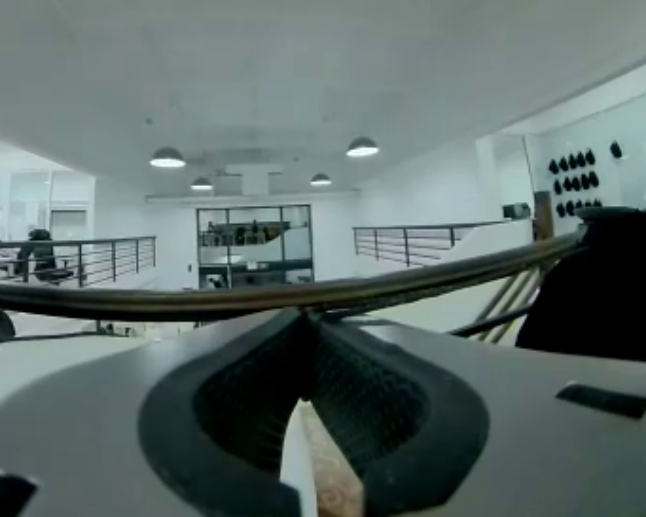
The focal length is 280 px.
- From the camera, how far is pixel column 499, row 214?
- Looks like 3.84 m.
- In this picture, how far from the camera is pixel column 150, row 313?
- Roughly 0.68 m.
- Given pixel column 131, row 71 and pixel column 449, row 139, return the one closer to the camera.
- Pixel column 131, row 71.
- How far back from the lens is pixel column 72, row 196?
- It's about 4.16 m away.
